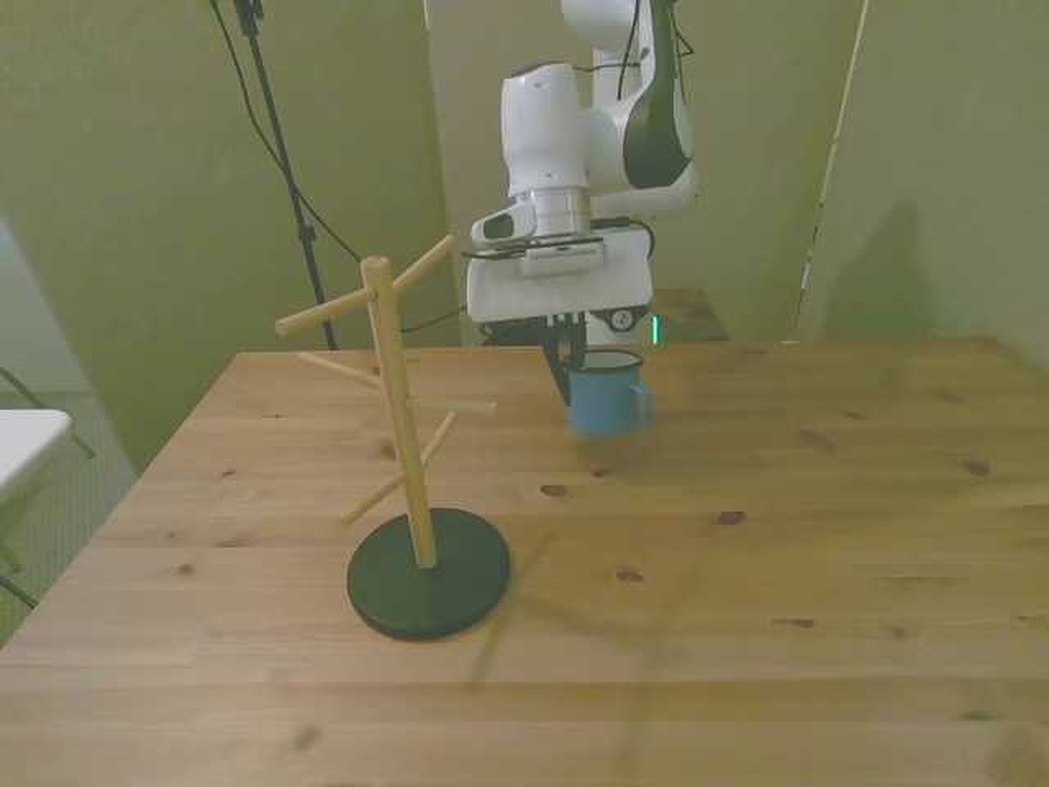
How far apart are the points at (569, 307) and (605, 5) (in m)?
0.366
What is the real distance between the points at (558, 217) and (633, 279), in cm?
10.7
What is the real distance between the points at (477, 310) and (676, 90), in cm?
31.4
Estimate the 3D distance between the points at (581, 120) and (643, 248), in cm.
14.4
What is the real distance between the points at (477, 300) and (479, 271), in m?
0.031
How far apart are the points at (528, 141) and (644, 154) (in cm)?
12.4
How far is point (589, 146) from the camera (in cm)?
69.4
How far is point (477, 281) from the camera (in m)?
0.672
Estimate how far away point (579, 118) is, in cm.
65.0
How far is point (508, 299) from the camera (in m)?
0.680
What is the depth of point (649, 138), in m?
0.658
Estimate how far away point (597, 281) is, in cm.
68.4
